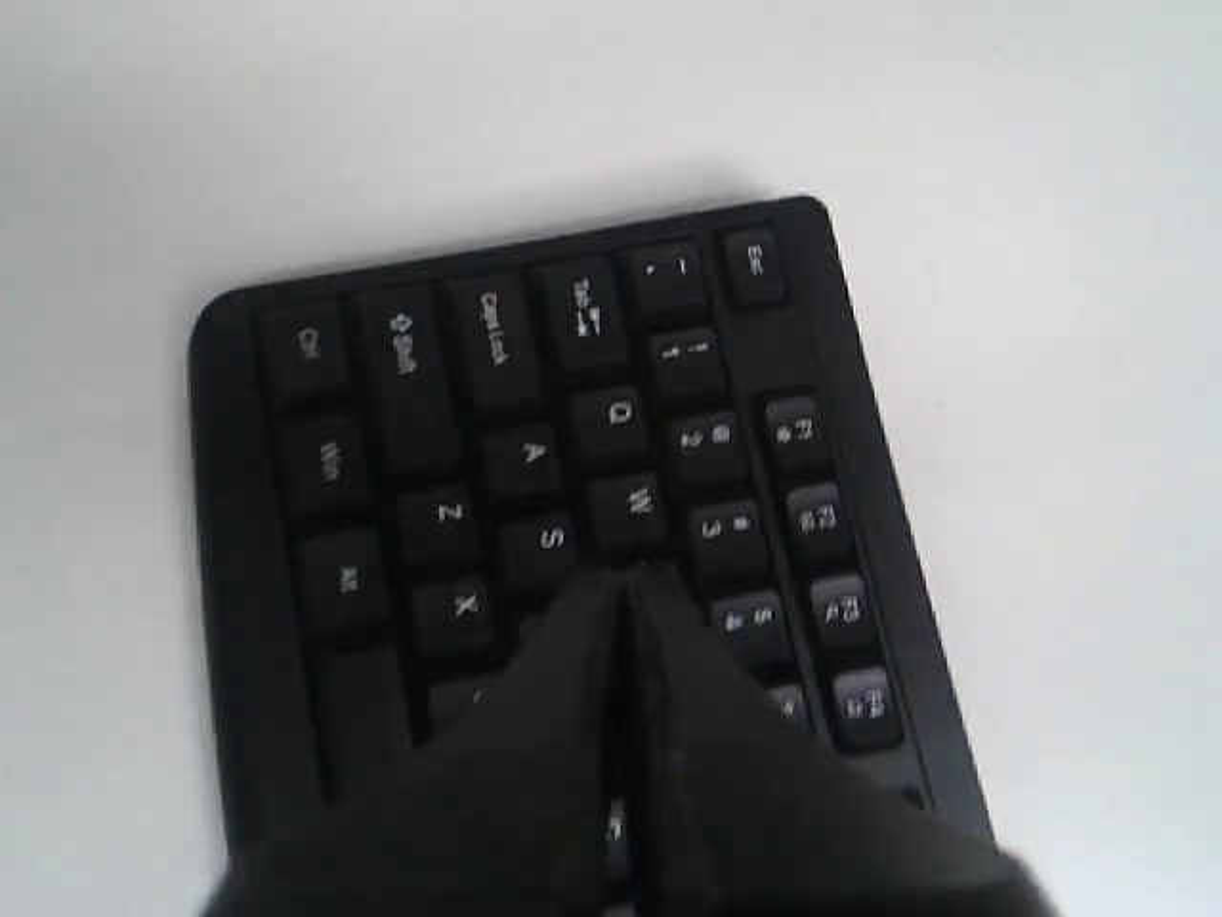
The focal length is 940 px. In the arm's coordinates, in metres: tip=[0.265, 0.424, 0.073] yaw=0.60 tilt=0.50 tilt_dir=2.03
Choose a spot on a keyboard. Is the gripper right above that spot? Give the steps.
Keyboard: pixel (434, 434)
Going straight down, the gripper lands at: (576, 626)
Gap right in the picture ≈ -0.031 m
Gap up in the picture ≈ 0.039 m
Picture right, in the arm's axes = (cos(yaw), sin(yaw)) = (cos(0.60), sin(0.60)) = (0.825, 0.565)
Picture up, in the arm's axes = (-sin(yaw), cos(yaw)) = (-0.565, 0.825)
Move = gap right × picture right + gap up × picture up = -0.031 × (0.825, 0.565) + 0.039 × (-0.565, 0.825) = (-0.048, 0.015) m
Goal = tip + move = (0.265, 0.424) + (-0.048, 0.015) = (0.217, 0.439) m
Distance to move = √((-0.048)² + 0.015²) = 0.050 m
Lined up (within 0.02 m)? 0.050 ≥ 0.02, so no
